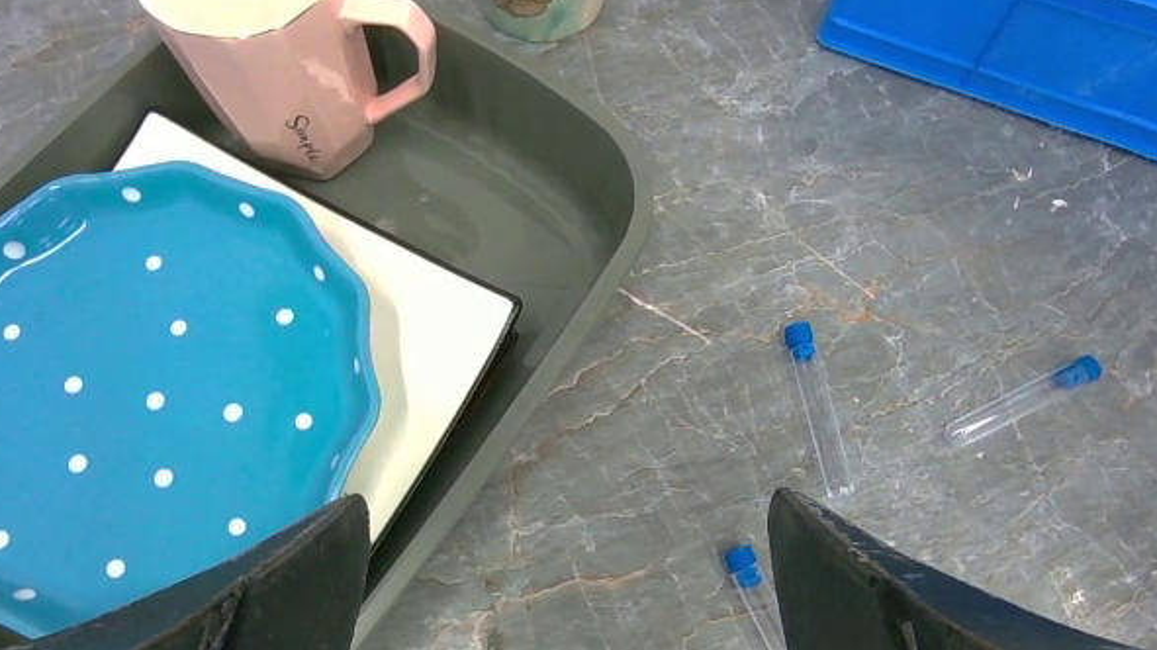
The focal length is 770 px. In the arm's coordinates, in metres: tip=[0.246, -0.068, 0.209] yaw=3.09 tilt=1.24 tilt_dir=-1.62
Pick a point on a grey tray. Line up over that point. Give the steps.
Grey tray: pixel (588, 181)
Spot straight below the gripper: (570, 620)
Error right in the image: about 0.008 m
Error up in the image: about 0.207 m
Image right, in the arm's axes = (cos(yaw), sin(yaw)) = (cos(3.09), sin(3.09)) = (-0.999, 0.052)
Image up, in the arm's axes = (-sin(yaw), cos(yaw)) = (-0.052, -0.999)
Move = error right * image right + error up * image up = 0.008 * (-0.999, 0.052) + 0.207 * (-0.052, -0.999) = (-0.019, -0.206) m
New position = tip + move = (0.246, -0.068) + (-0.019, -0.206) = (0.227, -0.274) m
Distance to move = sqrt((-0.019)^2 + (-0.206)^2) = 0.207 m
Already lined up (within 0.02 m)? 0.207 >= 0.02, so no
